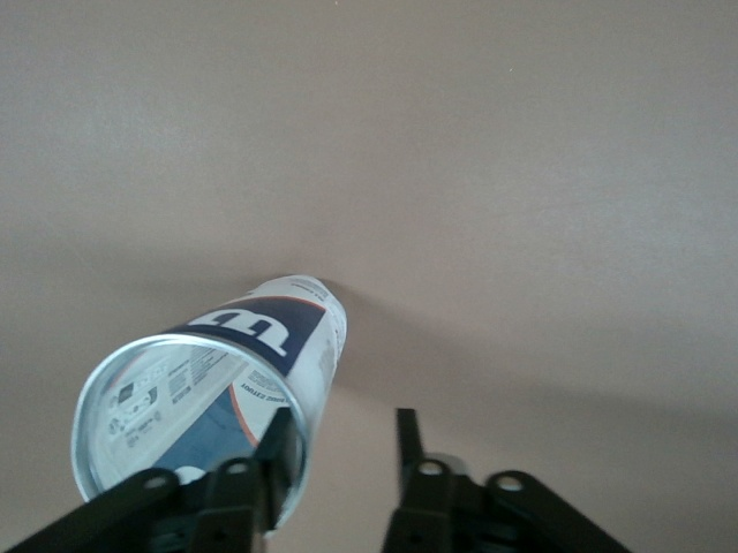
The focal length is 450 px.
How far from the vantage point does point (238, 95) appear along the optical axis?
32.8cm

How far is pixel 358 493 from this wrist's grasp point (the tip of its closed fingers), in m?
0.22

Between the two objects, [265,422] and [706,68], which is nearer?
[265,422]

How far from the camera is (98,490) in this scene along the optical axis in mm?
153

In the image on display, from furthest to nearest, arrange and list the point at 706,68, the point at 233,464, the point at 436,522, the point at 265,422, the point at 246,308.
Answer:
the point at 706,68, the point at 265,422, the point at 246,308, the point at 233,464, the point at 436,522

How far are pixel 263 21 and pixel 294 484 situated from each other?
0.31m

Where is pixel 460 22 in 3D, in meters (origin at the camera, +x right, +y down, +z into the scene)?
(0.063, -0.185, 0.316)

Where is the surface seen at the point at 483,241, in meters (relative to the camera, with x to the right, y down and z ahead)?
(0.083, -0.030, 0.332)

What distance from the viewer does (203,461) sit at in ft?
0.62

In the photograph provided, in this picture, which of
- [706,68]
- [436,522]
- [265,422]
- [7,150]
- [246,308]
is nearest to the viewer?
[436,522]

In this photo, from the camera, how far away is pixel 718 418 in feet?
1.11

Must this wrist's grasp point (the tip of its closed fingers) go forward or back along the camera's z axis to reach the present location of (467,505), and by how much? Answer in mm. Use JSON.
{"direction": "back", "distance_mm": 55}

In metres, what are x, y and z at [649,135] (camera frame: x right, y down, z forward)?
(0.200, -0.105, 0.319)

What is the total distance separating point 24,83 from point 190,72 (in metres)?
0.13

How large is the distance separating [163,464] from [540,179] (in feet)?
0.96

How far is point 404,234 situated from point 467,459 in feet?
0.60

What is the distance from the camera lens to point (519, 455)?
0.35m

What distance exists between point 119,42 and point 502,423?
408mm

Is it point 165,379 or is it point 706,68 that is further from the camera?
point 706,68

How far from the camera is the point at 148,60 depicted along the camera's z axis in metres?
0.33

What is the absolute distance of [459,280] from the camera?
33.6 cm

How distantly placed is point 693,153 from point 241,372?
344 mm

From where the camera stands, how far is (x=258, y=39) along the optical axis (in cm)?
32.3

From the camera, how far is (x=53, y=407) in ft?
1.19

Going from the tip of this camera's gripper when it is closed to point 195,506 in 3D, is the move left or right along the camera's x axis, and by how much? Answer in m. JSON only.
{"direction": "left", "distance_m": 0.034}

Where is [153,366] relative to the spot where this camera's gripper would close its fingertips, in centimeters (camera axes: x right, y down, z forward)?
(-8.5, -2.5, 3.0)

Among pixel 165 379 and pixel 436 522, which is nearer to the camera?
pixel 436 522
